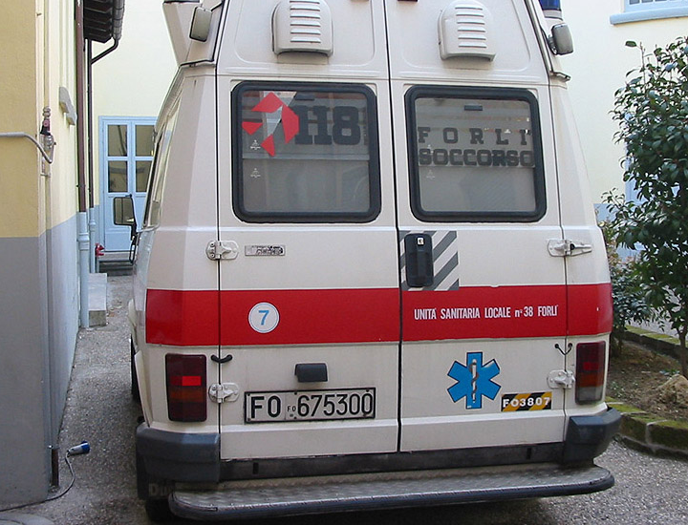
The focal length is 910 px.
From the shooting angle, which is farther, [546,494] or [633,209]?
[633,209]

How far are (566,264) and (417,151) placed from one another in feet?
2.80

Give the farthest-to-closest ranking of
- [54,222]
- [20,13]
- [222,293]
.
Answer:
1. [54,222]
2. [20,13]
3. [222,293]

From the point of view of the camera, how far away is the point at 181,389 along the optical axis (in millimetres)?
3814

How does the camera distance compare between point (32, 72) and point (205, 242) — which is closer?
point (205, 242)

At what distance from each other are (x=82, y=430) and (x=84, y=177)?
5953 mm

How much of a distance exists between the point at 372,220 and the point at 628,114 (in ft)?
11.1

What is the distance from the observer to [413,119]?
4.08 meters

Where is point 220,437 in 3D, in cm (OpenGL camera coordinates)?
(-52, -73, -385)

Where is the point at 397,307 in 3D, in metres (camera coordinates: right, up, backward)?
(0.23, -0.20, -3.96)

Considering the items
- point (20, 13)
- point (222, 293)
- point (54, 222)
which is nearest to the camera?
point (222, 293)

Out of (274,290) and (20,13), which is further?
(20,13)

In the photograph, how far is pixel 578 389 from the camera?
4168mm

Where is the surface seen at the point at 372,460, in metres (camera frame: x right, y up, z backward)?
(0.12, -0.86, -3.99)

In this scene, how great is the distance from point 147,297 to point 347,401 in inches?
38.1

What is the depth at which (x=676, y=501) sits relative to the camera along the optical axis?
4990 mm

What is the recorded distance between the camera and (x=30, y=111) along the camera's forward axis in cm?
476

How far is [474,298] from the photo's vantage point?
4015mm

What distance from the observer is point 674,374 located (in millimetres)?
6905

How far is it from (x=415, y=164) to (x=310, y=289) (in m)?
0.74

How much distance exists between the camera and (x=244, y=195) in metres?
3.90

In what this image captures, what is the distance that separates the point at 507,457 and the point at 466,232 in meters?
1.03

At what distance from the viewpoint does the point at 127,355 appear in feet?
29.8
